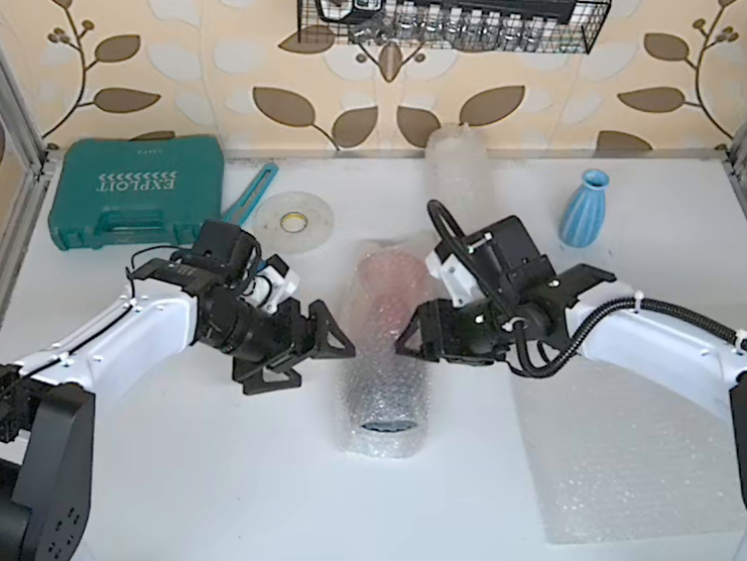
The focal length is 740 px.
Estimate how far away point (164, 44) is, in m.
1.10
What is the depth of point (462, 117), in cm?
120.9
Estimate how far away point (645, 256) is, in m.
1.10
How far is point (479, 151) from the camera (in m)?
1.17
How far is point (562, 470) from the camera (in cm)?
89.7
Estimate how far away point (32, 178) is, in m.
1.25
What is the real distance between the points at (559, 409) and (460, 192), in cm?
33.2
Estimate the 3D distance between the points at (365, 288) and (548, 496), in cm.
33.2
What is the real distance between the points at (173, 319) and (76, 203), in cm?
54.7
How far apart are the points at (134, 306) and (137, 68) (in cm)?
62.1
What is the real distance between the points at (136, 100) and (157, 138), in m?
0.07
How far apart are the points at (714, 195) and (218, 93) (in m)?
0.81
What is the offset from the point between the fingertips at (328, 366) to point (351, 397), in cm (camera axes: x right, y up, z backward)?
2.7, -3.1, 1.9
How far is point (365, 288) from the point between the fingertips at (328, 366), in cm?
13.3
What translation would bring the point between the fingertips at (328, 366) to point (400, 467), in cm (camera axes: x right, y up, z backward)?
8.7, -12.7, -2.8
